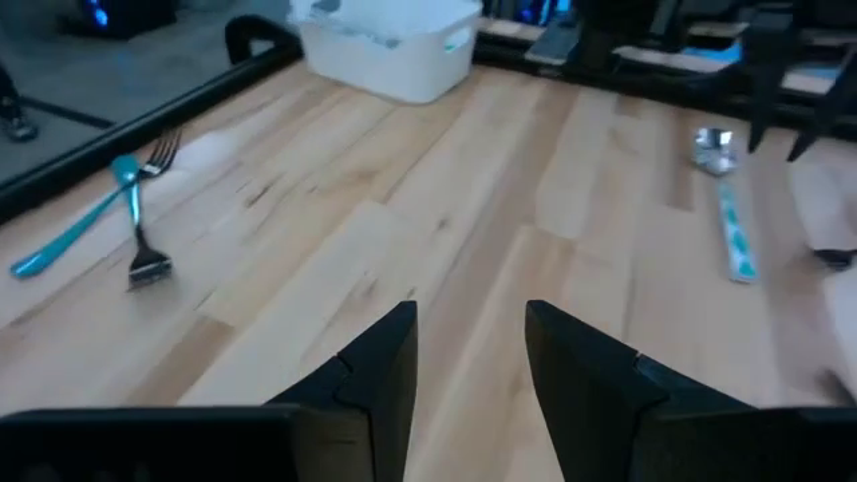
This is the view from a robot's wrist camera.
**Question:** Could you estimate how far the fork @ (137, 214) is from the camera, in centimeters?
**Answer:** The camera is 33.9 cm from the fork @ (137, 214).

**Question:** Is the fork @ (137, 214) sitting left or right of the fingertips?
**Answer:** left

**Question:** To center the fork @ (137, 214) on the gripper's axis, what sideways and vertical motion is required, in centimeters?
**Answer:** Aligning the claw with the fork @ (137, 214) in the gripper's frame takes 24.4 cm to the left and 3.8 cm down.

